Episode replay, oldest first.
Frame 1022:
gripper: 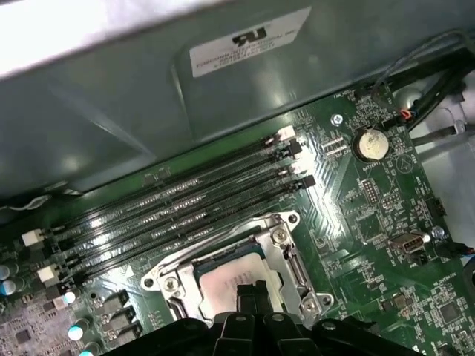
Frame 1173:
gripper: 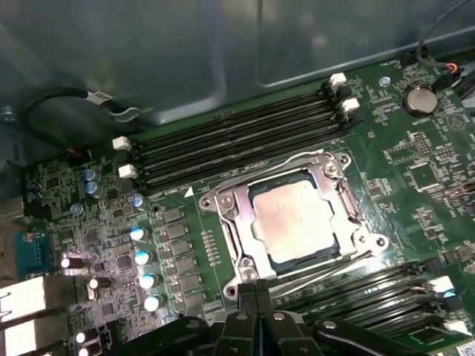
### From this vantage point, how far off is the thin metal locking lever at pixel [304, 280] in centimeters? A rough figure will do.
17 cm.

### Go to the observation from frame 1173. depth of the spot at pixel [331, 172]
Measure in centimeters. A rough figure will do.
19 cm.

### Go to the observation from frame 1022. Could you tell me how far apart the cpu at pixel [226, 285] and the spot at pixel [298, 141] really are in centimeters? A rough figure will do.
10 cm.

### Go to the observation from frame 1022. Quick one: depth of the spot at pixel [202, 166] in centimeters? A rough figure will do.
18 cm.

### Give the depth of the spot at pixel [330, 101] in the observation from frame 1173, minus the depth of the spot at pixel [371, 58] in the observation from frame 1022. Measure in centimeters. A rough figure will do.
5 cm.

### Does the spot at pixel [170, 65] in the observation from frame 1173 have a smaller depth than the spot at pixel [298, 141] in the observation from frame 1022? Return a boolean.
True

